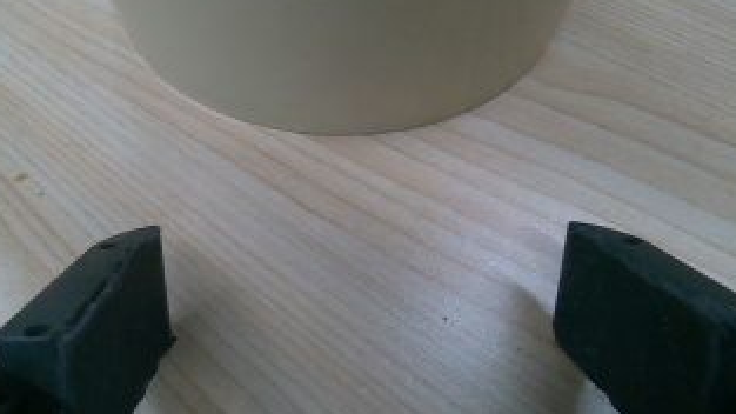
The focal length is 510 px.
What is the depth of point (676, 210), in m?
0.116
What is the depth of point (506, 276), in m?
0.108
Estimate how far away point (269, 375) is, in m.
0.098
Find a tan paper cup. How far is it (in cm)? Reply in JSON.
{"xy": [320, 34], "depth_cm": 10.0}
